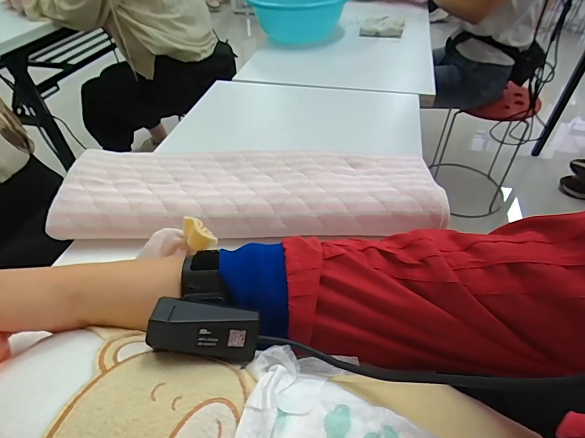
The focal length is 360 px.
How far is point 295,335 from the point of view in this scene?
0.258 meters

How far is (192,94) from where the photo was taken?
3.915 ft

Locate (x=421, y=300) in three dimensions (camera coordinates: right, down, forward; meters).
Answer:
(0.089, 0.057, 0.245)

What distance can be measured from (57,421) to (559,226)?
1.007ft

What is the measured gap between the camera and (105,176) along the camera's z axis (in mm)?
421

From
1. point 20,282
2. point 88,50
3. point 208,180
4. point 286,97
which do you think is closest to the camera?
point 20,282

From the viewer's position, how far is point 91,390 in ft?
0.669

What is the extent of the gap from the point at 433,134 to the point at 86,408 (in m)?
1.529

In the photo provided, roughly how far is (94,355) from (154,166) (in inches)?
10.30

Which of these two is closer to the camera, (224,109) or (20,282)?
(20,282)

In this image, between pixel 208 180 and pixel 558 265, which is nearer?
pixel 558 265

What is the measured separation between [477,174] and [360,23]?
44.30 inches

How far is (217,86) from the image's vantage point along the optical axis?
0.739m

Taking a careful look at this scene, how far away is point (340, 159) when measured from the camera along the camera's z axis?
44.1cm

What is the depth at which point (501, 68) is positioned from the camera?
119.2cm

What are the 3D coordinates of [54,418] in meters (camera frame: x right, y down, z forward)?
(-0.128, 0.107, 0.191)

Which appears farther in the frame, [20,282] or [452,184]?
[452,184]

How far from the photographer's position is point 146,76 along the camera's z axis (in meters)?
1.152

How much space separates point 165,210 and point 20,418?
0.228 metres

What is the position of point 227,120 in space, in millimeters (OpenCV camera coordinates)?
(-153, -232, 838)

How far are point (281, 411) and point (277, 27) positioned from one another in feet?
2.797

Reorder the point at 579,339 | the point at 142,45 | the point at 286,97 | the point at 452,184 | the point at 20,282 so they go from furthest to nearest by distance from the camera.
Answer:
1. the point at 452,184
2. the point at 142,45
3. the point at 286,97
4. the point at 20,282
5. the point at 579,339

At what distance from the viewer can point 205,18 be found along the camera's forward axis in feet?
4.007
